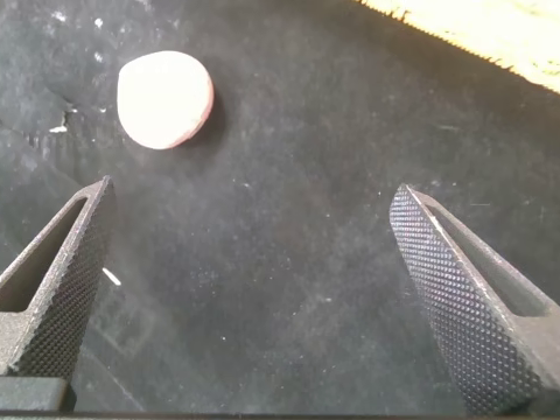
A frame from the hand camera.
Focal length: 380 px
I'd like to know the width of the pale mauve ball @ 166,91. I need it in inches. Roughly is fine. Around 3 in, I'd say.
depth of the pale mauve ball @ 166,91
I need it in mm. Its depth is about 254 mm.
